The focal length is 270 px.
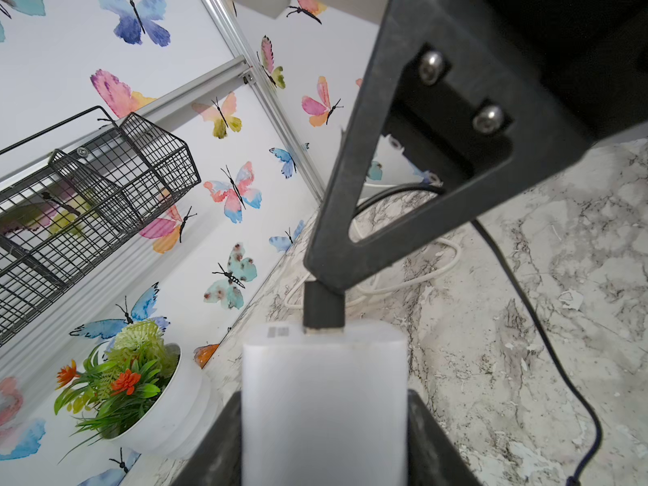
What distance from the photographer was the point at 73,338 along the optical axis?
0.42 metres

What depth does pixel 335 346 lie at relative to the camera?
6.7 centimetres

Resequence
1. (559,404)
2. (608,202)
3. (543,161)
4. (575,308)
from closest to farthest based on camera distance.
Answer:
(543,161), (559,404), (575,308), (608,202)

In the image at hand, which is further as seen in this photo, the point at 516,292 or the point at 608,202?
the point at 608,202

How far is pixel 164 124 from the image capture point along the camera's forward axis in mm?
528

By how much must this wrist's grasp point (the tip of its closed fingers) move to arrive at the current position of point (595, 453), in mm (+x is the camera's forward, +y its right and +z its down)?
(118, 211, 100)

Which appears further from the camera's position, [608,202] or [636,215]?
[608,202]

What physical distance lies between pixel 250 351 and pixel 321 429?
25 mm

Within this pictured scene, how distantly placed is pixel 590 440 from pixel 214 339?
58.3 centimetres

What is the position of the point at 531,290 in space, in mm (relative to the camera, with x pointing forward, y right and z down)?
(329, 246, 53)

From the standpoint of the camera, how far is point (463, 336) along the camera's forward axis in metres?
0.33

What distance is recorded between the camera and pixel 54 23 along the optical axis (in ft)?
1.36

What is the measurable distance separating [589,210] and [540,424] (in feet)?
0.93

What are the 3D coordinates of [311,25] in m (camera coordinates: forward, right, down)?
(0.563, -0.027, -0.415)

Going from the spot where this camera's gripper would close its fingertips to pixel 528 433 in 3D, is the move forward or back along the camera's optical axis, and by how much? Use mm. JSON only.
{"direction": "forward", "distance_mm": 143}

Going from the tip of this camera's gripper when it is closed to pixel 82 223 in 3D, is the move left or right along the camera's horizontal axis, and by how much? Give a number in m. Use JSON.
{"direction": "left", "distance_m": 0.368}

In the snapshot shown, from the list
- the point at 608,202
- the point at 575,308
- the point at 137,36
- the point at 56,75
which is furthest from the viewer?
the point at 137,36

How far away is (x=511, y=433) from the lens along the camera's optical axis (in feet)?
0.80

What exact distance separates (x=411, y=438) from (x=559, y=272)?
1.197 feet

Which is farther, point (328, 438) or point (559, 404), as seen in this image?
point (559, 404)

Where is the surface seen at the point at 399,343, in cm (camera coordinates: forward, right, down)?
(6.9, 1.9, 2.4)

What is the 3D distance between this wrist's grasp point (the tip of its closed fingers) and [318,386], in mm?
34

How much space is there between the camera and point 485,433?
251 millimetres

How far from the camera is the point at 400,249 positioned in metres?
0.07

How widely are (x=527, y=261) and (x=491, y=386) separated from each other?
0.561ft

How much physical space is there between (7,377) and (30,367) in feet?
0.07

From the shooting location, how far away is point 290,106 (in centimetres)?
70.0
